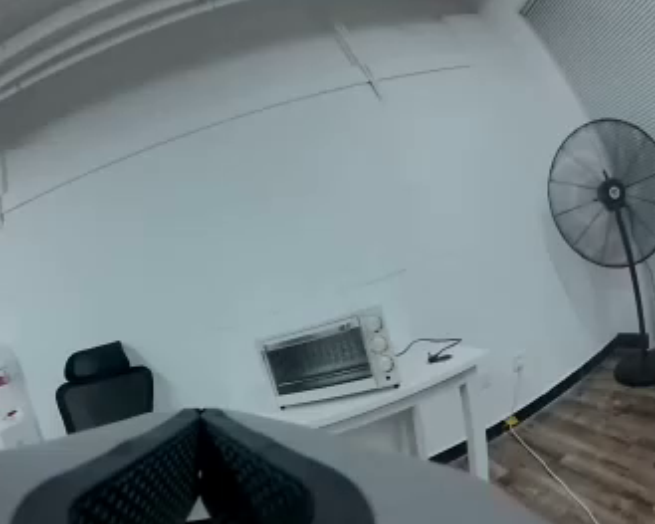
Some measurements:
Give the 3D distance separating point (x=313, y=8) and point (x=323, y=78). Answer in a sentence.
Answer: I get 0.69 m.
Compare point (x=130, y=158) with point (x=323, y=78): which one is closer to the camera? Answer in a sentence.
Answer: Point (x=130, y=158) is in front.
Guess how far point (x=351, y=148) is from the lens. Answer in a sentence.
Answer: It's 1.69 m away.
What is the true 3D distance from point (x=194, y=70) to point (x=351, y=148)? Tell me briefly.
Answer: Around 1.09 m, point to point.
Point (x=313, y=8) is how far from the camera? Tell me briefly.
Answer: Estimated at 1.86 m.
Distance of point (x=36, y=192) relative to point (x=130, y=158)? Answer in a sentence.
Answer: They're about 0.69 m apart.
Tell me the distance from the camera to point (x=194, y=70). Tell me briefly.
Answer: Maybe 1.59 m.
